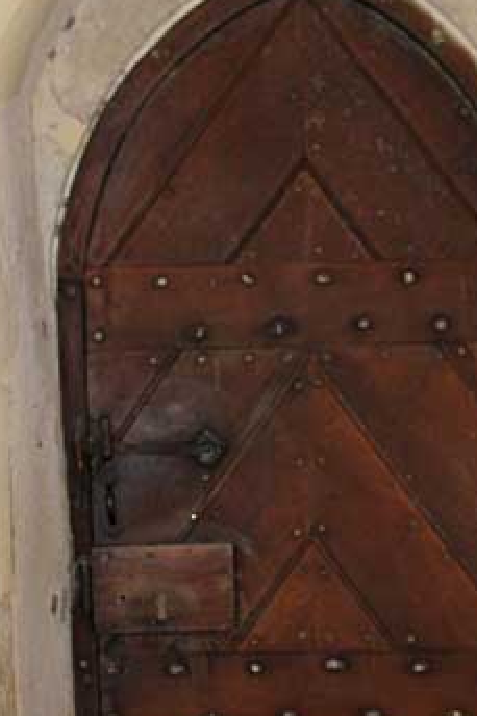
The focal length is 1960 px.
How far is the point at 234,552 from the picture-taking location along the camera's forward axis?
381cm

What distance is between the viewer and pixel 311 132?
12.5ft

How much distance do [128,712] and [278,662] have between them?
1.02 feet

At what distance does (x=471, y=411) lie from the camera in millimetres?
3809

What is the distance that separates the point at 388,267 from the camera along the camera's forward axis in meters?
3.80

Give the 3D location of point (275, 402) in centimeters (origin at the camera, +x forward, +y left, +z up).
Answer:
(381, -7, -9)

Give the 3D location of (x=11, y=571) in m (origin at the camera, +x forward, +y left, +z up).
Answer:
(3.42, 0.39, -0.37)

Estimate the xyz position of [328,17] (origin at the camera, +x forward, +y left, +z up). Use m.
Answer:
(3.81, -0.17, 0.66)

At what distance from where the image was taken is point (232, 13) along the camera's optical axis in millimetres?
3795

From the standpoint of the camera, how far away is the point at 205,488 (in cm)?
382

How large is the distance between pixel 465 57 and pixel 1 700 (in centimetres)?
150

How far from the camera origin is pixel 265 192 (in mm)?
3803

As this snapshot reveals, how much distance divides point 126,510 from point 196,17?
37.9 inches

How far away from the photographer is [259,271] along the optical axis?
3800 millimetres

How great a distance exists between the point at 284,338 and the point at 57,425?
0.47 m

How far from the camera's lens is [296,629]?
3828 millimetres

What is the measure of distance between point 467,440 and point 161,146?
0.82 m

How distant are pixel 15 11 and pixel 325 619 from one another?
133cm
